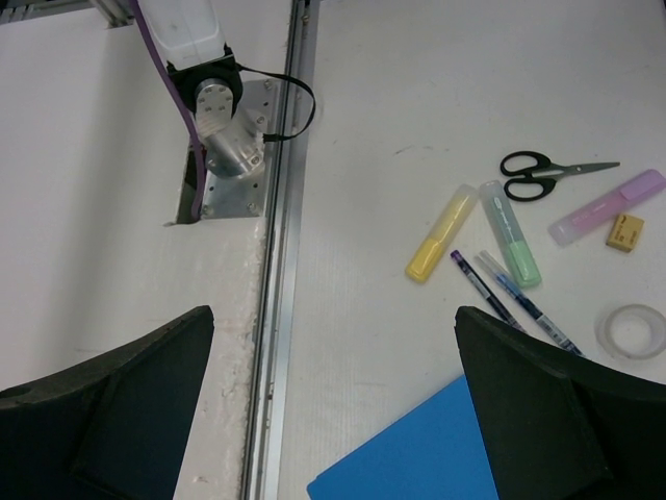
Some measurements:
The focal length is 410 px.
range to the spot at pixel (264, 407): 16.8 inches
range to the spot at pixel (637, 307): 14.5 inches
range to the spot at pixel (637, 286): 14.9 inches
range to the spot at pixel (570, 314): 15.2 inches
range to the spot at pixel (349, 158): 19.5 inches
range to the spot at pixel (299, 311): 17.7 inches
camera range to the spot at pixel (462, 207): 17.0 inches
